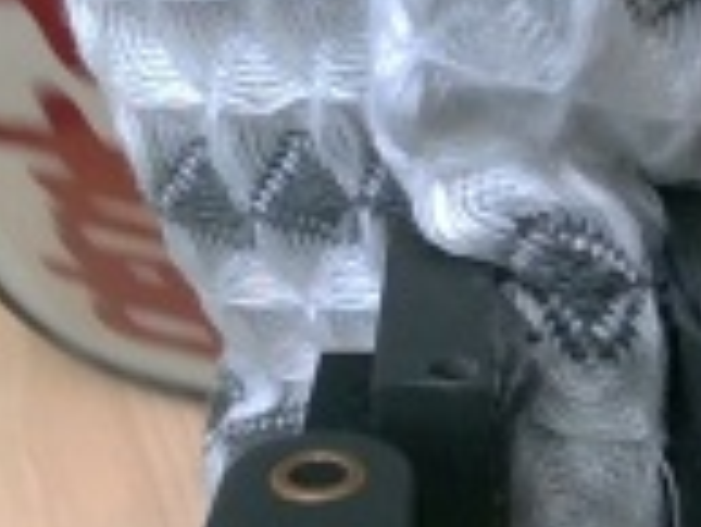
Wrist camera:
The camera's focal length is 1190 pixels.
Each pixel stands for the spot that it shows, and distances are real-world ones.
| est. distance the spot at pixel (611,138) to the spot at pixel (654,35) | 10 millimeters |
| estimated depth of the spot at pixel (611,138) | 86 millimeters |
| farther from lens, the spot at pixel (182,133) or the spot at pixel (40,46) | The spot at pixel (40,46) |
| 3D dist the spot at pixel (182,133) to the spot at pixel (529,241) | 31 millimeters |
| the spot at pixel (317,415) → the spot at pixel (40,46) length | 95 millimeters |
